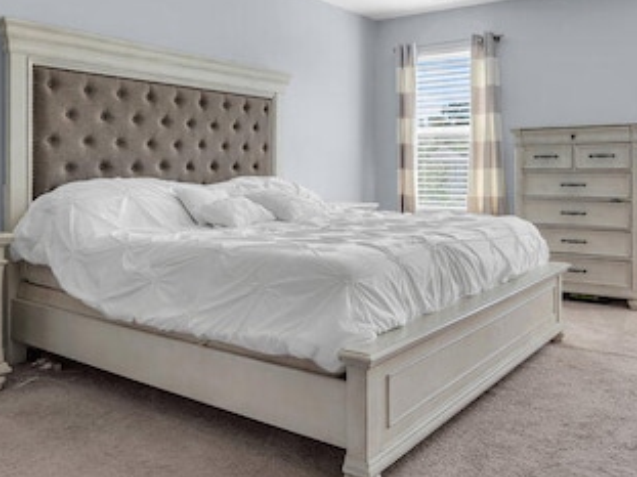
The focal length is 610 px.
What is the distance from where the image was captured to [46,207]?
314 cm

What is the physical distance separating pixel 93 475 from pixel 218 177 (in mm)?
2439

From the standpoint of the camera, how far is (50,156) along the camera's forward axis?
3.40m

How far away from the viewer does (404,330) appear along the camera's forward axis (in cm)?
215

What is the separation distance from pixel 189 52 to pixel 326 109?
1643 millimetres

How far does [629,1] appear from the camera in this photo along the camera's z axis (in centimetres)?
454

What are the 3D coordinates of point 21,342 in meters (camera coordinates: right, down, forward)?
(-1.53, 0.52, 3.38)

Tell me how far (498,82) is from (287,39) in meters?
1.95

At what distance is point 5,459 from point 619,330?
11.1 feet

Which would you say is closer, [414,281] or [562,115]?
[414,281]

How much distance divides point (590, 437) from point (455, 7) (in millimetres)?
4259

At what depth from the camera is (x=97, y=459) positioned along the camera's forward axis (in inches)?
92.3

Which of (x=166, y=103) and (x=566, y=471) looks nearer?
(x=566, y=471)

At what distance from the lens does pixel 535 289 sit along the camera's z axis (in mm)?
3222

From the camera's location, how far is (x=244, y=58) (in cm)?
460

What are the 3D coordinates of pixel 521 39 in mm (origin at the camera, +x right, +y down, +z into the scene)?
(1832, -1793, 5146)

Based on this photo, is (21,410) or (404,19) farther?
(404,19)

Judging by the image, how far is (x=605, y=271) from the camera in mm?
4464

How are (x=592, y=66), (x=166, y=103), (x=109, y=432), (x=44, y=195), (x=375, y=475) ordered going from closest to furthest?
(x=375, y=475)
(x=109, y=432)
(x=44, y=195)
(x=166, y=103)
(x=592, y=66)

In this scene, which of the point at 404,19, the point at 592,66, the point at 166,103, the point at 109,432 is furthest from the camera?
the point at 404,19

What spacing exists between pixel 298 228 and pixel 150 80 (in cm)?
144

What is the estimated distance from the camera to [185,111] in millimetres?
4051

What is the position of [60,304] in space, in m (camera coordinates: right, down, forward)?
(-1.24, 0.30, 3.11)
